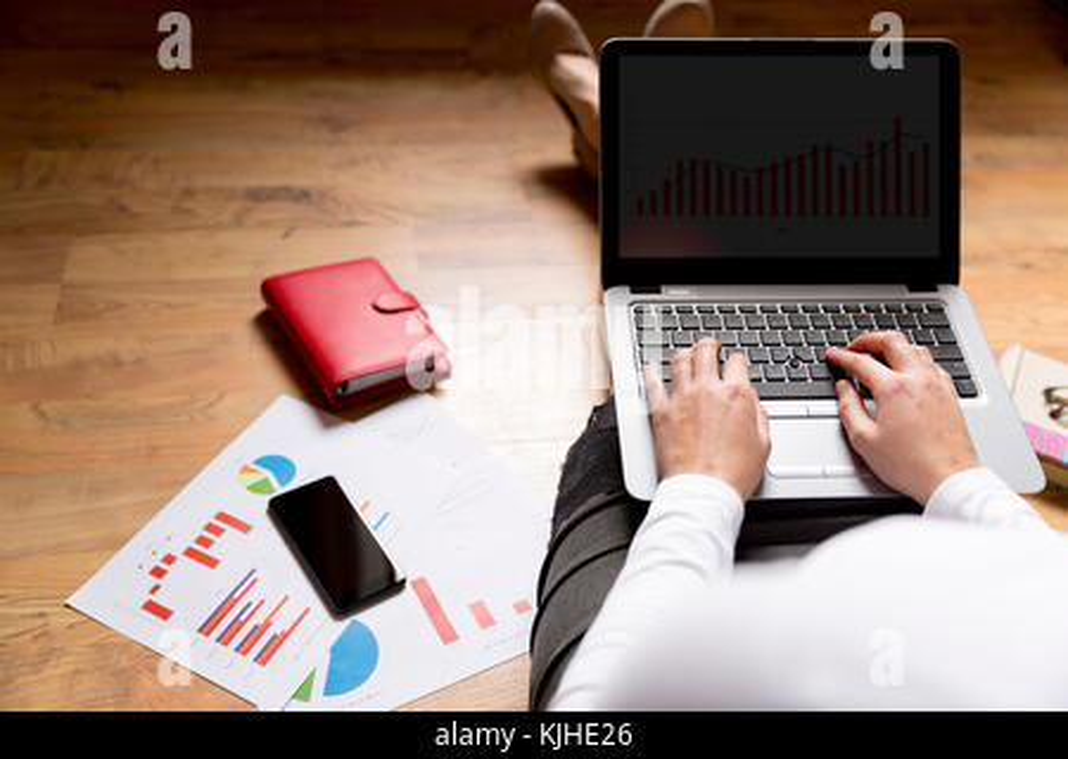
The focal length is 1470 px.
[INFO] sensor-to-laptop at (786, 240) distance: 4.0 ft
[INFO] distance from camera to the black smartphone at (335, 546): 4.0 ft
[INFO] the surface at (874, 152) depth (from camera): 4.0 ft
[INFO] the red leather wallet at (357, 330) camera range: 4.4 ft
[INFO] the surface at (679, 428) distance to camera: 3.5 ft
